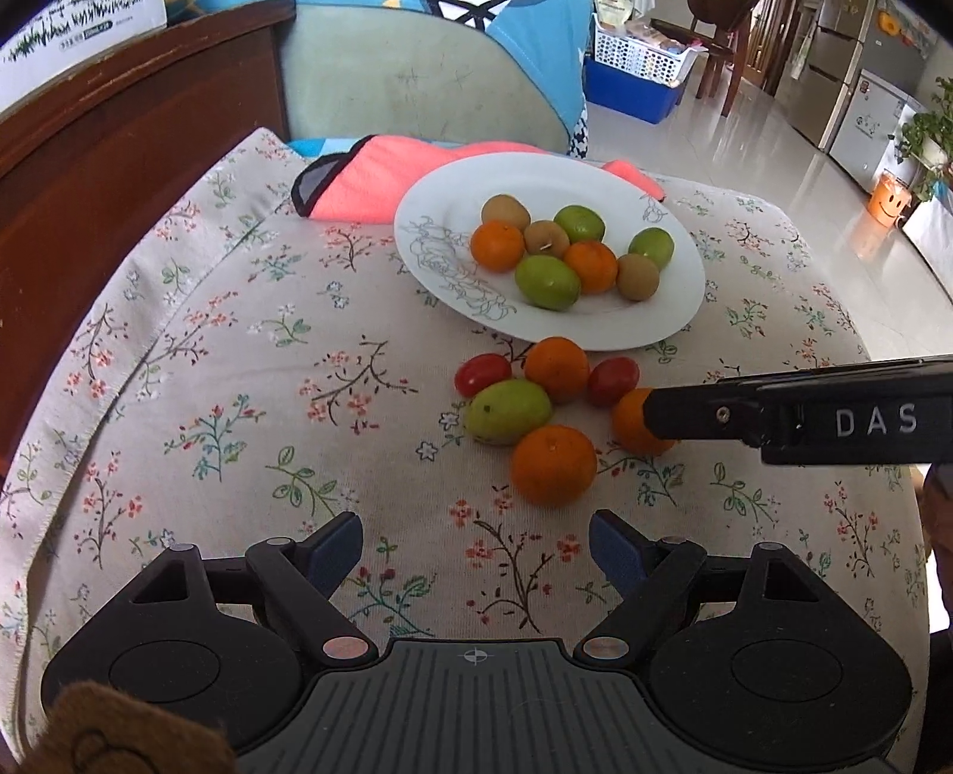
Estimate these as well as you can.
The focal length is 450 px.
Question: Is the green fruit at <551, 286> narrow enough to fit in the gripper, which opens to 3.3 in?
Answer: Yep.

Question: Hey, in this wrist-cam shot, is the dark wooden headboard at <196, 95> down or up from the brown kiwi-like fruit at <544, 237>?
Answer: up

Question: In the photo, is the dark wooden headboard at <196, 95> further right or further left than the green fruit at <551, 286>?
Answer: left

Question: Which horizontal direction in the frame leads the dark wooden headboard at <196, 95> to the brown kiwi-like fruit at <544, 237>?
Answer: right

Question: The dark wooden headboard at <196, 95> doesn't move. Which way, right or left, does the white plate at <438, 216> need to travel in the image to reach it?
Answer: left

